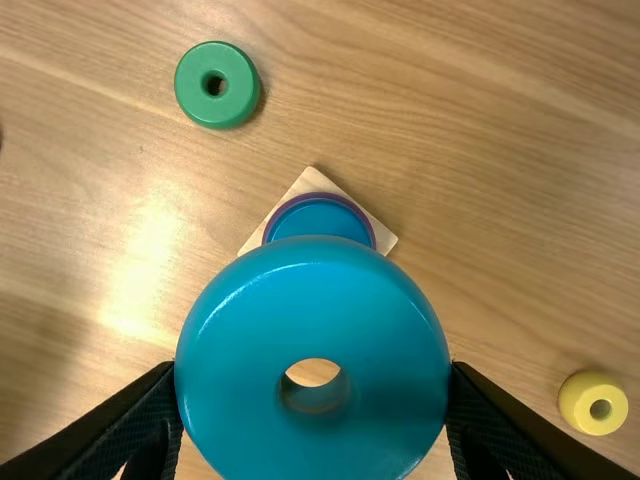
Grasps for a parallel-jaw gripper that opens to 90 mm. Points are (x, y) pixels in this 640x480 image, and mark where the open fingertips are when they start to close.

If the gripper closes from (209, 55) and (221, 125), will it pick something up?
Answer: No

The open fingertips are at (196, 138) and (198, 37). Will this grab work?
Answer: Yes

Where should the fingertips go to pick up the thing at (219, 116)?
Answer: [[177, 126], [263, 52]]

